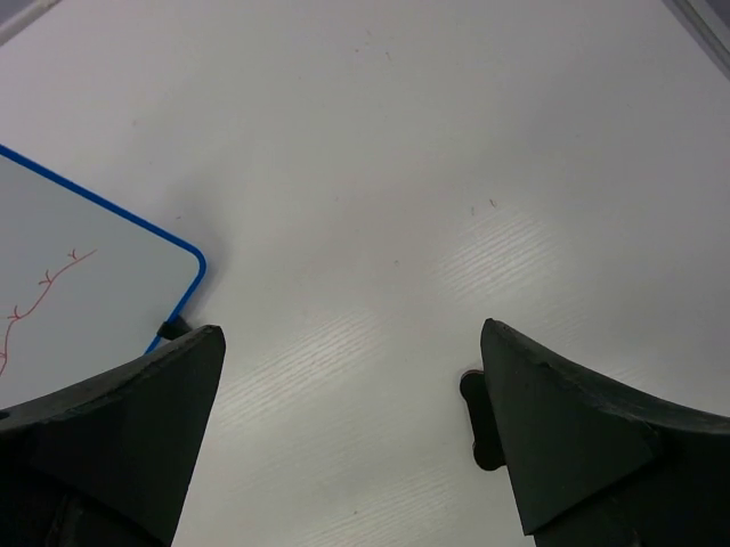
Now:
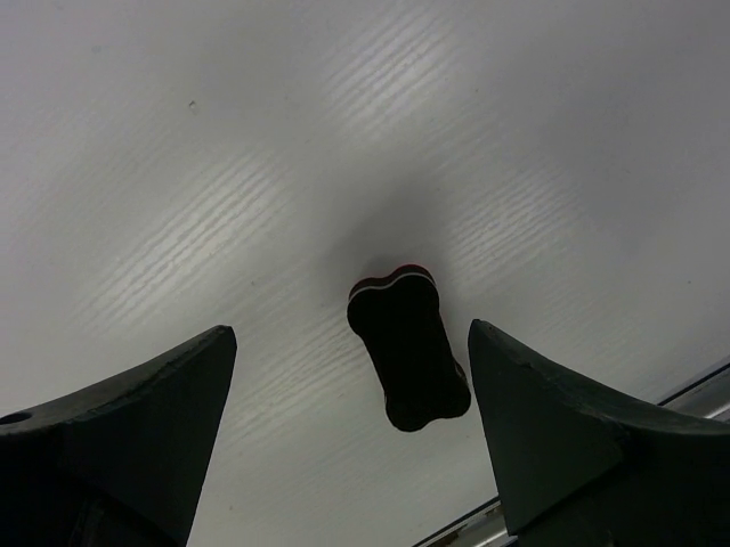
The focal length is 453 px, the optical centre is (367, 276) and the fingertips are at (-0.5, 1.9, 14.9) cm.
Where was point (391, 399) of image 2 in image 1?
[477, 439]
